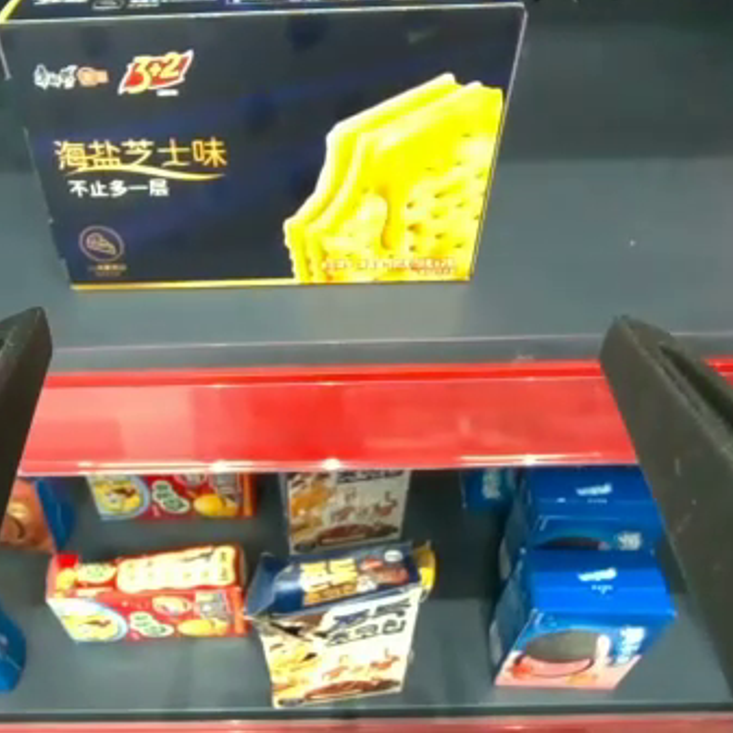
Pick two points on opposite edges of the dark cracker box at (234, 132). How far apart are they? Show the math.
Actual size: about 15.7 cm
Edges: (27, 132), (501, 132)
Size in the image = 501 - 27 = 474 px
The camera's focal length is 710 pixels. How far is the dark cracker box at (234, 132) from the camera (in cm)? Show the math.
Depth = focal length * actual size / size in the image = 710 * 15.7 / 474 = 23.5 cm
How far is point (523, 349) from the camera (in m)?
0.254
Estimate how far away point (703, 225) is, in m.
0.301
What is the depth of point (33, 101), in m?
0.229
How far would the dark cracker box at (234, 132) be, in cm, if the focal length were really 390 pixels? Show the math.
Depth = focal length * actual size / size in the image = 390 * 15.7 / 474 = 12.9 cm
